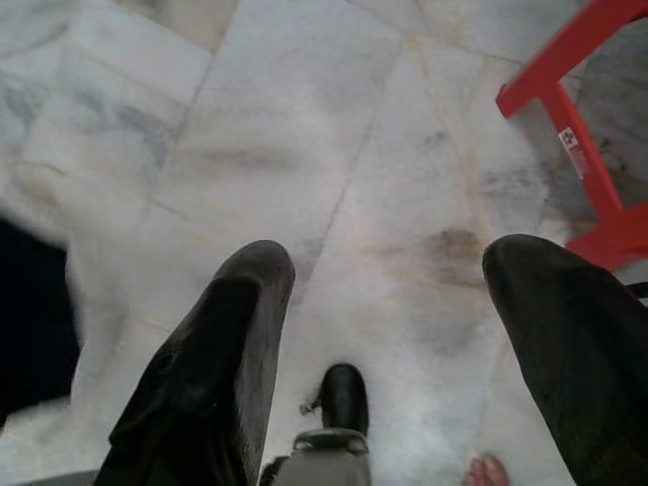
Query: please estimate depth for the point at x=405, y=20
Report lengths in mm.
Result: 684 millimeters
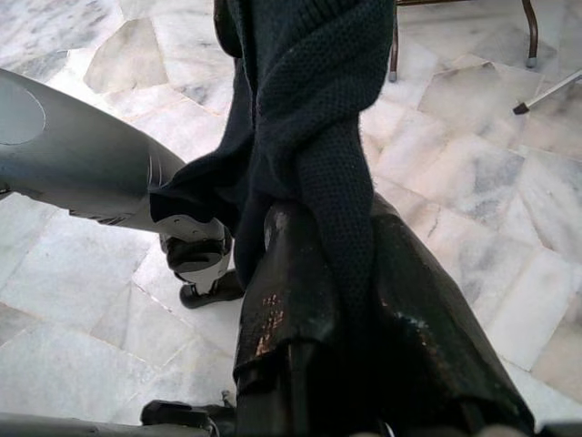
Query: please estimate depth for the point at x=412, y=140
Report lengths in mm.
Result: 1001 millimeters
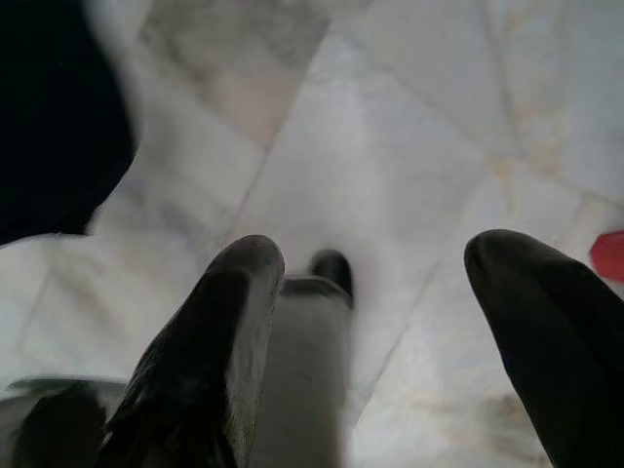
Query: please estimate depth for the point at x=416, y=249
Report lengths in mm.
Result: 605 millimeters
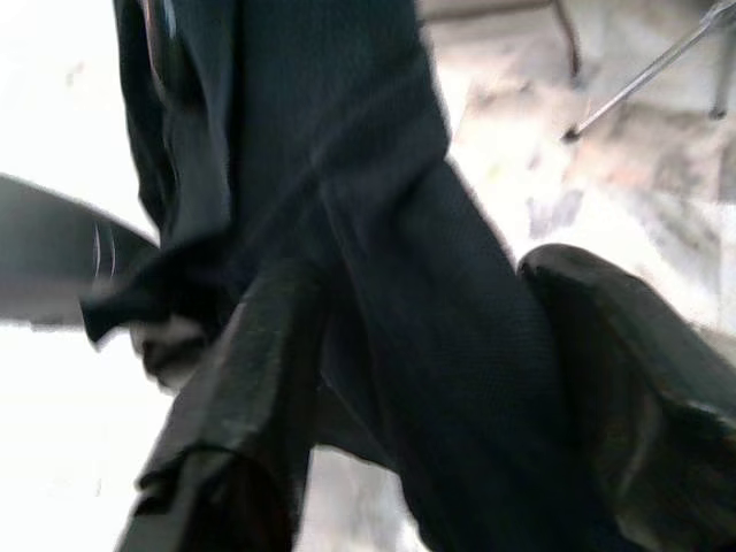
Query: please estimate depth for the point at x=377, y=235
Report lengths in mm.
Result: 86 millimeters
